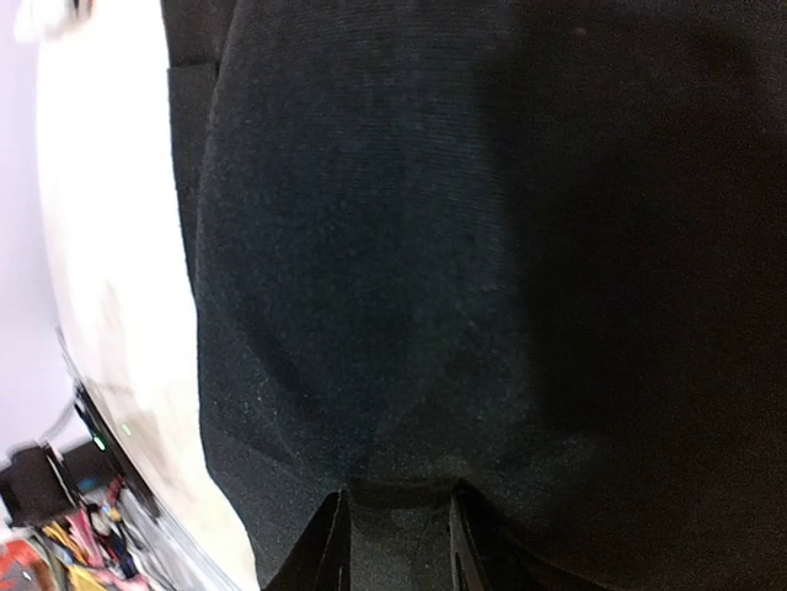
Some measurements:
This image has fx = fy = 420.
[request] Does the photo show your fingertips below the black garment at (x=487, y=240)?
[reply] Yes.
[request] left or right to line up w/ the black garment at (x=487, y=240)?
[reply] Right.
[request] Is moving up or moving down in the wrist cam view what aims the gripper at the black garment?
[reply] Up.
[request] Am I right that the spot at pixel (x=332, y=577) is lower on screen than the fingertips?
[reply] Yes.
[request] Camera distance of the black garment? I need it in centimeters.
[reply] 6 centimetres.
